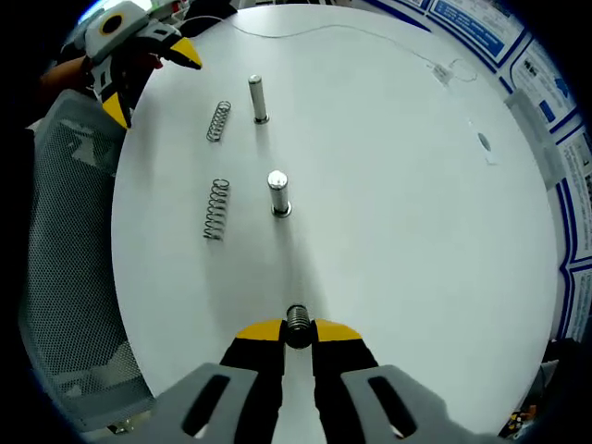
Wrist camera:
What distance is the spring near (297, 321) from the camera at (cm)? Write "n/a" for anything that's not in the picture. 11.5 cm
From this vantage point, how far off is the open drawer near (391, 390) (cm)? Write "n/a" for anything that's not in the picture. n/a
